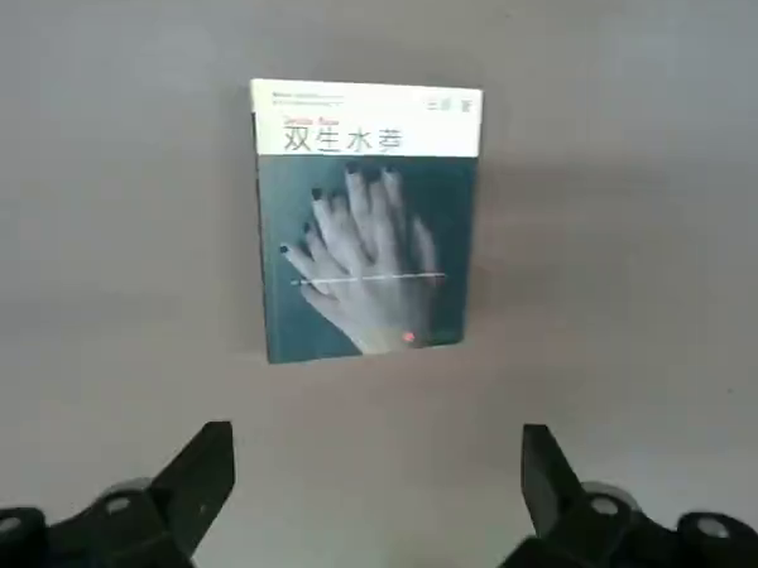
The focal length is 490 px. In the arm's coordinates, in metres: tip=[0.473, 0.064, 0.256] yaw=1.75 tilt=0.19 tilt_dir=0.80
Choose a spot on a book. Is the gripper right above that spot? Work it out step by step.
Book: at (366, 164)
Where the gripper would land: (367, 252)
Gap right in the image ≈ 0.002 m
Gap up in the image ≈ 0.068 m
Image right, in the arm's axes = (cos(yaw), sin(yaw)) = (cos(1.75), sin(1.75)) = (-0.178, 0.984)
Image up, in the arm's axes = (-sin(yaw), cos(yaw)) = (-0.984, -0.178)
Move = gap right * image right + gap up * image up = 0.002 * (-0.178, 0.984) + 0.068 * (-0.984, -0.178) = (-0.067, -0.010) m
Target = tip + move = (0.473, 0.064) + (-0.067, -0.010) = (0.406, 0.054) m
Length of the move = sqrt((-0.067)^2 + (-0.010)^2) = 0.068 m
Lined up (within 0.02 m)? 0.068 >= 0.02, so no
